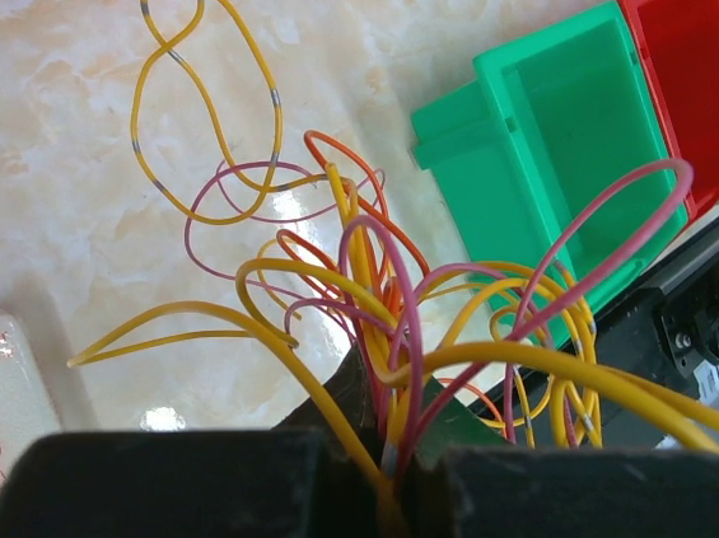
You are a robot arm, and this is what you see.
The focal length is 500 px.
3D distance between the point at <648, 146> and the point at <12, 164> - 13.0 in.
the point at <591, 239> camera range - 14.1 in.
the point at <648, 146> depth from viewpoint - 11.5 in.
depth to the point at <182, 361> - 9.4 in.
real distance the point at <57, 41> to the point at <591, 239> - 13.3 in.
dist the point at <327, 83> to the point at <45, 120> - 5.4 in.
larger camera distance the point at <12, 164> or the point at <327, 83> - The point at <327, 83>.
